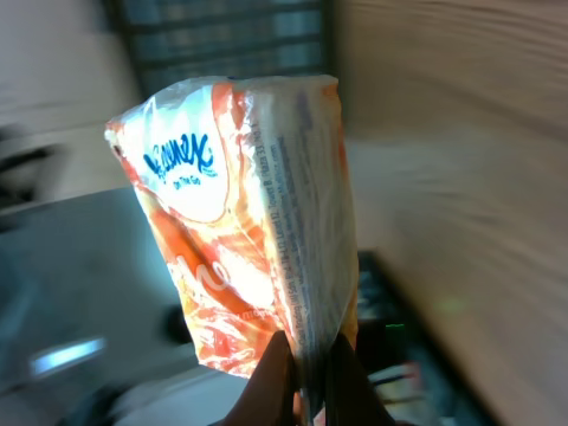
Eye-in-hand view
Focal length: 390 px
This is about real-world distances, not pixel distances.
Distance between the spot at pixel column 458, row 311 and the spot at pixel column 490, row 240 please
109 mm.
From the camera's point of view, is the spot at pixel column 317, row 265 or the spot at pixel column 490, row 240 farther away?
The spot at pixel column 490, row 240.
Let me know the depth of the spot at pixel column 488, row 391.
352 mm.
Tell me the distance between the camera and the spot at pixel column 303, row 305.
83 mm.
